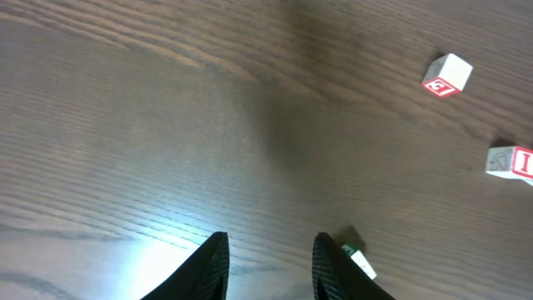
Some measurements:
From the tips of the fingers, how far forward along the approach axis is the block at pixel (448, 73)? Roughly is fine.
I'd say 21 cm.

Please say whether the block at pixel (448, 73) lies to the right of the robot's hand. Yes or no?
Yes

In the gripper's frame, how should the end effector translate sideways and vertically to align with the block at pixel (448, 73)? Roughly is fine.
It's 19 cm to the right and 2 cm up.

